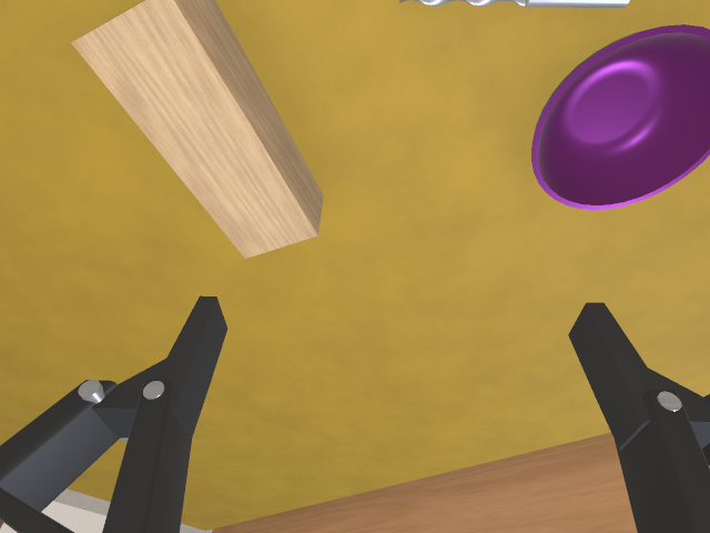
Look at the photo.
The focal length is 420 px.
Looking through the camera, the bowl located at (x=627, y=120) is about 23cm away.
From the camera, the point at (x=521, y=264) is more distant than the block located at (x=209, y=119) by 11cm.
Seen from the camera, the point at (x=557, y=60) lies at a depth of 21cm.
The block located at (x=209, y=119) lies at a distance from the bowl located at (x=627, y=120) of about 22cm.
